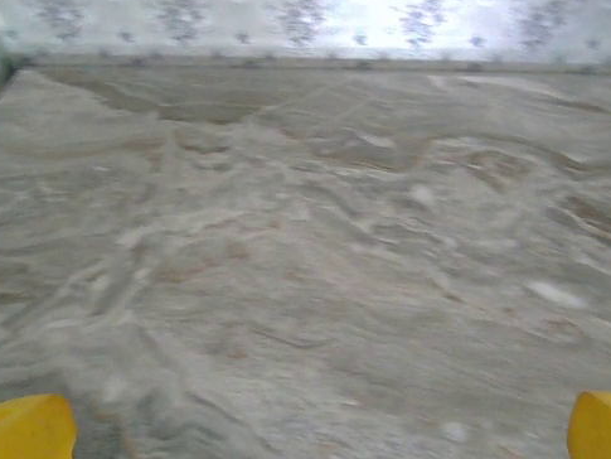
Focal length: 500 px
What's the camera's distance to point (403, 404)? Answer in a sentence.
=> That's 253 millimeters.
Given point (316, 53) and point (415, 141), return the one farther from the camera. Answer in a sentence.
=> It's point (316, 53).
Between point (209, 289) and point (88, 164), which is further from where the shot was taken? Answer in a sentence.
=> I'd go with point (88, 164).
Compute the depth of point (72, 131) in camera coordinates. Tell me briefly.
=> Around 412 millimeters.
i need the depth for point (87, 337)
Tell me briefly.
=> Looks like 280 millimeters.
